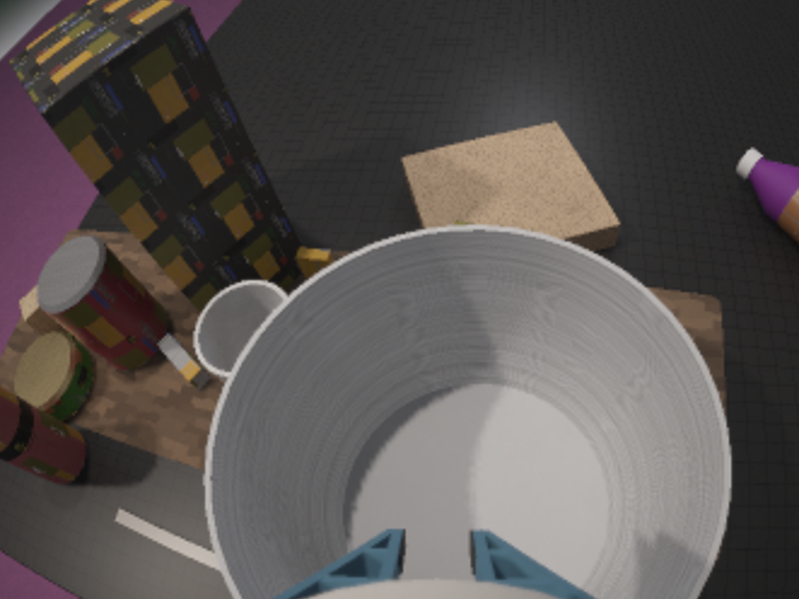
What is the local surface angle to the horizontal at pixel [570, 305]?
about 87°
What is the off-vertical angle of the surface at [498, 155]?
about 90°
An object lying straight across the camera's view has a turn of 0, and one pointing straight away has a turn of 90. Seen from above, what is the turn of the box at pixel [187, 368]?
about 41°
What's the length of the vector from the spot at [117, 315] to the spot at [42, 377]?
about 120 mm
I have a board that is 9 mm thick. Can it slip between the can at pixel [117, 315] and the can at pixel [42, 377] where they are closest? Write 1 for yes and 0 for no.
1
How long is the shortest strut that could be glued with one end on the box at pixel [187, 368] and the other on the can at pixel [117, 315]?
about 8 mm
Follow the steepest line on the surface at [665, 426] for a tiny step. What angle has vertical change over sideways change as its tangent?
about 86°
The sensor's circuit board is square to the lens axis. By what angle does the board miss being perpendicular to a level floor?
about 57°
